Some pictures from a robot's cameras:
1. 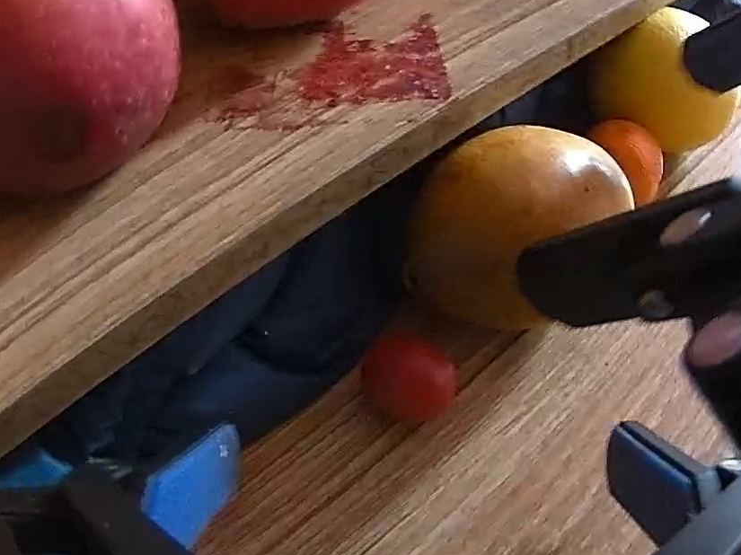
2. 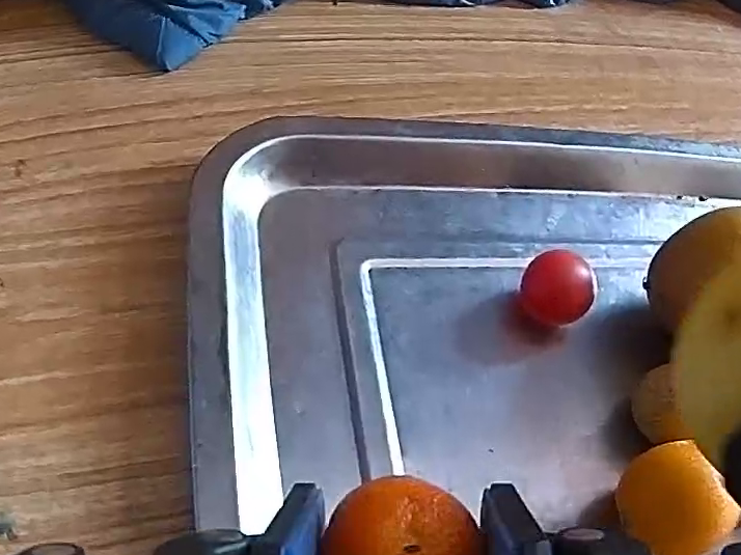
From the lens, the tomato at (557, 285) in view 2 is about 235 millimeters away.
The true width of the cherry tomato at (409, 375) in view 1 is 26 millimeters.
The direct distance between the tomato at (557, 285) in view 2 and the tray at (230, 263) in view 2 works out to 99 millimeters.
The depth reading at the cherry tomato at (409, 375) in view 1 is 170 millimeters.
